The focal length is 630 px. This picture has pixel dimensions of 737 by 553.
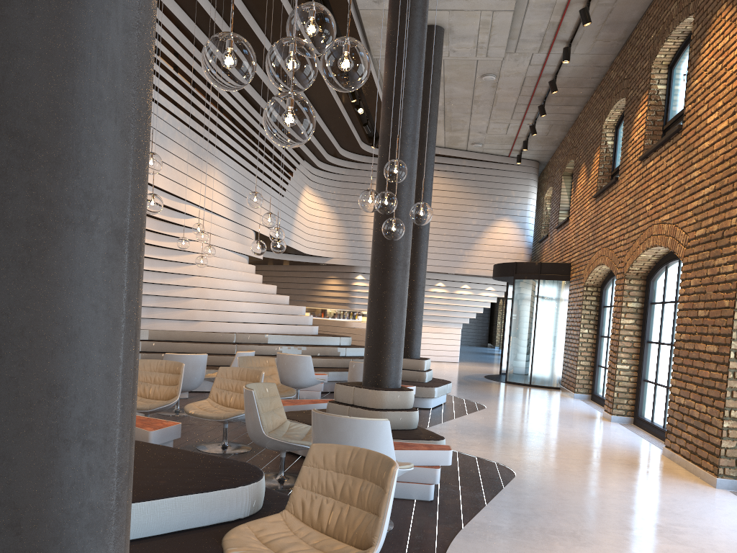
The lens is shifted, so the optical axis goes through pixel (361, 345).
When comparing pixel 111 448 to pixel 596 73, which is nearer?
pixel 111 448

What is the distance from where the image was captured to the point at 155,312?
32.3ft

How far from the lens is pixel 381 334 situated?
592 cm

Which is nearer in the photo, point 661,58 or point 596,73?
point 661,58

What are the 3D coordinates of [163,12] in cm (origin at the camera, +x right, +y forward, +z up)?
(-265, 853, 447)

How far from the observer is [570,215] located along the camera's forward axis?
1439 cm

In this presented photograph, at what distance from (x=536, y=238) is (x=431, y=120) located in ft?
35.1

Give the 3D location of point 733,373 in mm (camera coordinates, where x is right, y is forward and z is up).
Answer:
(3429, 5840, -259)

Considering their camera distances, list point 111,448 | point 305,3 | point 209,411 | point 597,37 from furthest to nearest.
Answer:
point 597,37 > point 209,411 > point 305,3 > point 111,448

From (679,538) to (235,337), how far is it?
7736mm

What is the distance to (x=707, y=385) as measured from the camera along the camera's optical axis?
20.5 feet

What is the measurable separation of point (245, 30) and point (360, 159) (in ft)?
26.7

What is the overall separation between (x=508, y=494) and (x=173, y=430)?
2.80 m

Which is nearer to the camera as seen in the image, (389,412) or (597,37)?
(389,412)

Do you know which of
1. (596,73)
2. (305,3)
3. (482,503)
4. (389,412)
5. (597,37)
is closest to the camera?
(305,3)

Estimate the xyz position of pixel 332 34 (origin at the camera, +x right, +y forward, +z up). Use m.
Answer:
(-0.10, 2.11, 1.03)

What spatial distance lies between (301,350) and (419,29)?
638 cm

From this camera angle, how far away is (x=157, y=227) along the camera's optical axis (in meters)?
9.07

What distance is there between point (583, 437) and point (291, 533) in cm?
610

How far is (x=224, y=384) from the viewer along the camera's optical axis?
21.0 feet

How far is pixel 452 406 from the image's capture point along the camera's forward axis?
10.2 m

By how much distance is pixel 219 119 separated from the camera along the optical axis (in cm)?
1047

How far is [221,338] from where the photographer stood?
34.4 feet
